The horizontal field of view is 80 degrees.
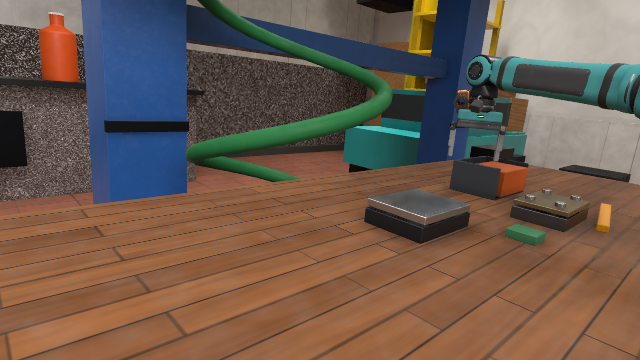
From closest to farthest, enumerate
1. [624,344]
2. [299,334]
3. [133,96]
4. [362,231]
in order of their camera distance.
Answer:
1. [299,334]
2. [624,344]
3. [362,231]
4. [133,96]

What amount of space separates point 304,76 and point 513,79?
5.895 metres

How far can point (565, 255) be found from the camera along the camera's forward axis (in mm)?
656

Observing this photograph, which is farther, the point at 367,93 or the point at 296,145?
the point at 367,93

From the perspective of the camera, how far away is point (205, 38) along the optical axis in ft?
5.128

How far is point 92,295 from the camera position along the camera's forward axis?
428mm

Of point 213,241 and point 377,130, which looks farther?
point 377,130

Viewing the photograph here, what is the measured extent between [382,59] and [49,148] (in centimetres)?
292.6

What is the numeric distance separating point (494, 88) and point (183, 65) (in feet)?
3.500

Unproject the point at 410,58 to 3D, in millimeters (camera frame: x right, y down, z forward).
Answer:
(592, -795, 2500)

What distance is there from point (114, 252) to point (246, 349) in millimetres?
286

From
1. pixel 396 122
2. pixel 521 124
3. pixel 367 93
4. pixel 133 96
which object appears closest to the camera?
pixel 133 96

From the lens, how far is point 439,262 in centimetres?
58.7

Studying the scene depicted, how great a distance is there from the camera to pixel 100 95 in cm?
131.0

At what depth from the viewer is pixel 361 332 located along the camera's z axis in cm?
40.0

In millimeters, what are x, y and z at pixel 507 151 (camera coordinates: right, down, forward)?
(1672, -254, 3406)

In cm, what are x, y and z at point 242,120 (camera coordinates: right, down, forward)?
(-120.5, -92.5, 593.8)

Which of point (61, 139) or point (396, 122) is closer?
point (61, 139)

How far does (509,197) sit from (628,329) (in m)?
0.628

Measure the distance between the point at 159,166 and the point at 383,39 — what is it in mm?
6656

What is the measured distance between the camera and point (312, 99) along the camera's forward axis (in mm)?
6795

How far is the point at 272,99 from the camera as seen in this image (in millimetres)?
6226

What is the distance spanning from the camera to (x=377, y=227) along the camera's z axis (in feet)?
2.367
